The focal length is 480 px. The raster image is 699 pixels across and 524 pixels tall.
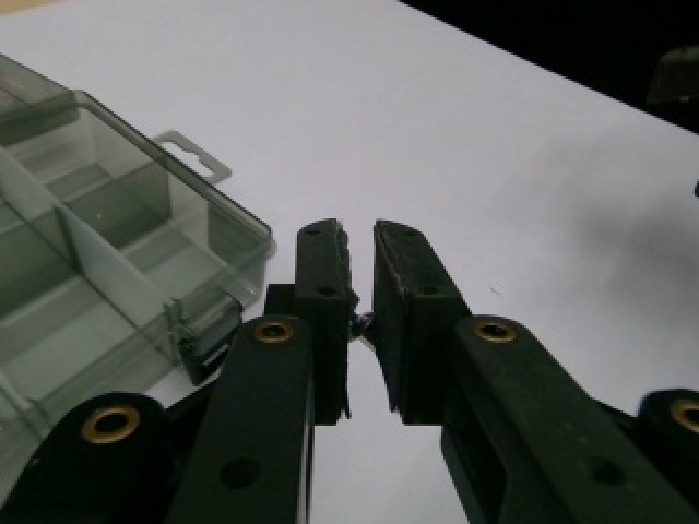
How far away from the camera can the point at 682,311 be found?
261 millimetres

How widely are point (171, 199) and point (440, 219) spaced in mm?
144

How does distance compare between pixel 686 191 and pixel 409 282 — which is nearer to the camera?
pixel 409 282

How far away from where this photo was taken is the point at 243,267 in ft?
0.571

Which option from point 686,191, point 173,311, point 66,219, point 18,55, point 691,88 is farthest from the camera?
point 686,191

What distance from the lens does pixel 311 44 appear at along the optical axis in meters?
0.379

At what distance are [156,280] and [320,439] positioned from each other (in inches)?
3.88

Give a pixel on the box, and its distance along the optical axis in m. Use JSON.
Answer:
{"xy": [27, 263], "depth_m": 0.172}

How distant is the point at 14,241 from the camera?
16.1 cm

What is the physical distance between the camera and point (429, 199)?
11.00 inches

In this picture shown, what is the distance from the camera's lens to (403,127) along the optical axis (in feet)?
1.068

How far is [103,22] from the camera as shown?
0.339 metres

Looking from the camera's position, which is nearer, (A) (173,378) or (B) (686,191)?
(A) (173,378)

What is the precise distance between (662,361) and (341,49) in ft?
1.015

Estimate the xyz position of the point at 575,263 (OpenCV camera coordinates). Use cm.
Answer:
(12.5, 0.1, 26.9)

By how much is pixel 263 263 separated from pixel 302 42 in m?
0.262

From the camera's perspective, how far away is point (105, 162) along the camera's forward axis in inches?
9.19

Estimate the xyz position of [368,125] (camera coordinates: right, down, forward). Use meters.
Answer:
(0.012, -0.091, 0.318)
